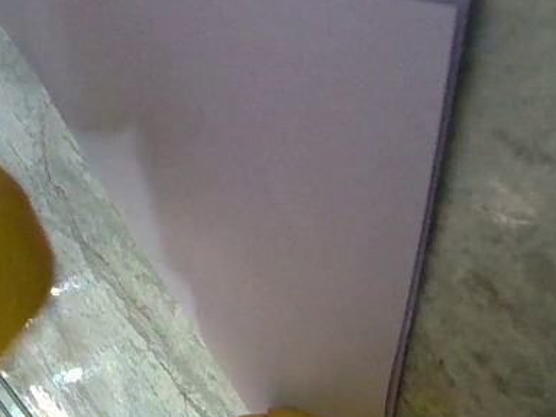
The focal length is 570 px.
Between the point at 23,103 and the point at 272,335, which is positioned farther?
the point at 23,103

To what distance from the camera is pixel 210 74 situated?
0.244 feet

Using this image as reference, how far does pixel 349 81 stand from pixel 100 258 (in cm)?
8.4

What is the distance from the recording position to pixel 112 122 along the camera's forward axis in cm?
9.9

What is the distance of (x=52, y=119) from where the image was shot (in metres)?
0.119

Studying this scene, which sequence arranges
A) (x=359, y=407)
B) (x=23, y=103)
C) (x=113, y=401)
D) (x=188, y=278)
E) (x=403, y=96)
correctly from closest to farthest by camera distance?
(x=403, y=96) → (x=359, y=407) → (x=188, y=278) → (x=23, y=103) → (x=113, y=401)

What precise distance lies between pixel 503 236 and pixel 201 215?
4.7 cm

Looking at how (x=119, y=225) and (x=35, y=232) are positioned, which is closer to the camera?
(x=35, y=232)

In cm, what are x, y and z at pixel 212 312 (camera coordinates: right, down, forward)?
(-1.1, 1.8, 9.6)

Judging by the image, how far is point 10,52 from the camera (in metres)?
0.123

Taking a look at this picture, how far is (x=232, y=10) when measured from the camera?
0.068 meters

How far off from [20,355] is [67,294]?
0.082 metres

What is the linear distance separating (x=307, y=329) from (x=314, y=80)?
0.113 feet

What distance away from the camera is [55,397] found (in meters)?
0.194

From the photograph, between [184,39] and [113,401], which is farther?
[113,401]

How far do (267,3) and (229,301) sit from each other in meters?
0.047

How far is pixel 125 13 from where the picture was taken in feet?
0.276

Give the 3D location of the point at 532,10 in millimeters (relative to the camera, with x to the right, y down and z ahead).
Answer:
(20, -16, 46)

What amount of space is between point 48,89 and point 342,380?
82 millimetres

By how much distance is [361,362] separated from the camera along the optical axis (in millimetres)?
72

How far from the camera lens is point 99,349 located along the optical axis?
14.5 cm

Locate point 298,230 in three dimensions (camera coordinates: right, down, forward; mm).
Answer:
(3, 3, 73)

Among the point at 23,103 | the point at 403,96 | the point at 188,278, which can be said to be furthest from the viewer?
the point at 23,103
